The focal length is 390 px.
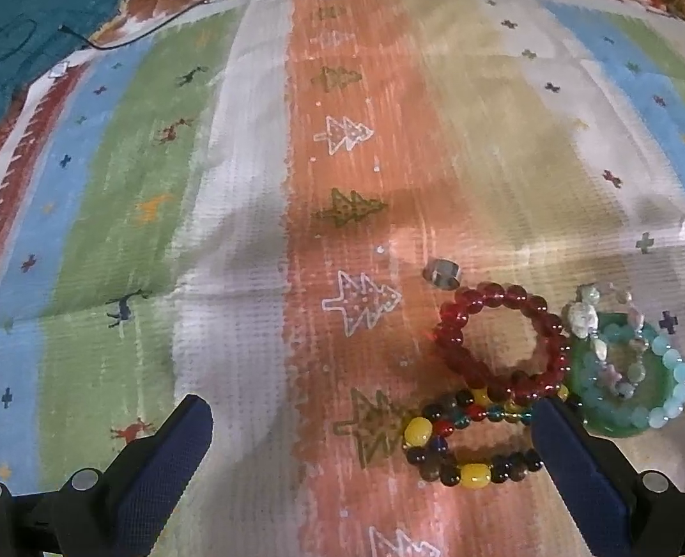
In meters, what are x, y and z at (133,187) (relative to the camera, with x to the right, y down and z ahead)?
(-0.163, -0.071, 0.269)

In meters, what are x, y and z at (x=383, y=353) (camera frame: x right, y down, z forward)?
(0.021, 0.038, 0.197)

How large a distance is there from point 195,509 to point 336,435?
0.084m

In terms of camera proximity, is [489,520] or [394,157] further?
[394,157]

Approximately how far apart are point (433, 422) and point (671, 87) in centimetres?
45.1

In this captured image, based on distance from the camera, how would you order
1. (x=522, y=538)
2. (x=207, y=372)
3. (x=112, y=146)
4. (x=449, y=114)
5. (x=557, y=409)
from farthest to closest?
(x=112, y=146), (x=449, y=114), (x=207, y=372), (x=522, y=538), (x=557, y=409)

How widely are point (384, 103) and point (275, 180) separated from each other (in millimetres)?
106

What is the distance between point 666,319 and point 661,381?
43 millimetres

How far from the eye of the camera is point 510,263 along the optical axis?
212mm

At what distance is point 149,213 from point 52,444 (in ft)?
0.567

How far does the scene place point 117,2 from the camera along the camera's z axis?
46.3cm

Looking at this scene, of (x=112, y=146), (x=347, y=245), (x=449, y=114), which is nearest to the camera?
(x=347, y=245)

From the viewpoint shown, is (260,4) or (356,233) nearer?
(356,233)

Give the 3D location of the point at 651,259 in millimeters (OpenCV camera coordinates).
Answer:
(201, -14, 199)

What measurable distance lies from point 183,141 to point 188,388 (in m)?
0.198

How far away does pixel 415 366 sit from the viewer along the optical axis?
194 millimetres

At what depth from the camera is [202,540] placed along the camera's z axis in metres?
0.154

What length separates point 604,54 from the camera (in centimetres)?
31.2

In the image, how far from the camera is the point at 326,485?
6.48 inches

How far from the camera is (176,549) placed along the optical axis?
152 millimetres

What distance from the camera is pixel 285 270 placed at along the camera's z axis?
0.724 feet

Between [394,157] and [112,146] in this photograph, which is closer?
[394,157]

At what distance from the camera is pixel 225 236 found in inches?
9.29
